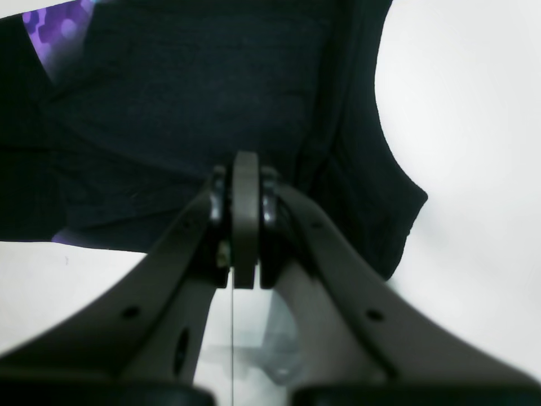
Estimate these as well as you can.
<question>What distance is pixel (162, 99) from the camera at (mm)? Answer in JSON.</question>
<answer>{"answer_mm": 202}</answer>
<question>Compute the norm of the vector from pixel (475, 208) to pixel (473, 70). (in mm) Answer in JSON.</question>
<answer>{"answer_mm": 75}</answer>
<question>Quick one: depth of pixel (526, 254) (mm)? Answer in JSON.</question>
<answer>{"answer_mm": 172}</answer>
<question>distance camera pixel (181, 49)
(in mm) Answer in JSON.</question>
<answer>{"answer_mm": 198}</answer>
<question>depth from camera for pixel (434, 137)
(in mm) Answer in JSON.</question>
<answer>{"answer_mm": 177}</answer>
